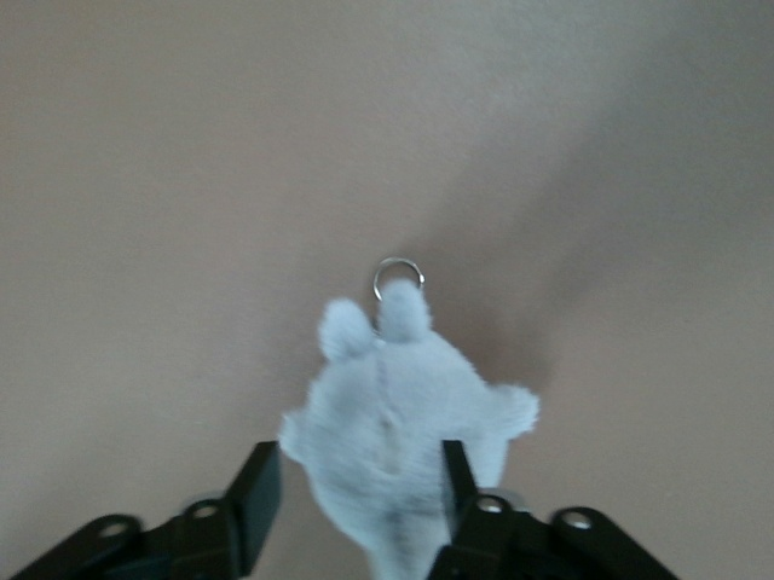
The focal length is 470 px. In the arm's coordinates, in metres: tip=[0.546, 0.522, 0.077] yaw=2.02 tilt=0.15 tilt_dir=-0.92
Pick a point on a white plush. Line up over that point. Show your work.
White plush: at (399, 411)
Spot straight below the gripper: (367, 441)
Error right in the image ≈ 0.011 m
Error up in the image ≈ 0.010 m
Image right, in the arm's axes = (cos(yaw), sin(yaw)) = (cos(2.02), sin(2.02)) = (-0.434, 0.901)
Image up, in the arm's axes = (-sin(yaw), cos(yaw)) = (-0.901, -0.434)
Move = error right × image right + error up × image up = 0.011 × (-0.434, 0.901) + 0.010 × (-0.901, -0.434) = (-0.014, 0.006) m
New position = tip + move = (0.546, 0.522) + (-0.014, 0.006) = (0.532, 0.528) m
Length of the move = √((-0.014)² + 0.006²) = 0.015 m
Already lined up (within 0.02 m)? 0.015 < 0.02, so yes
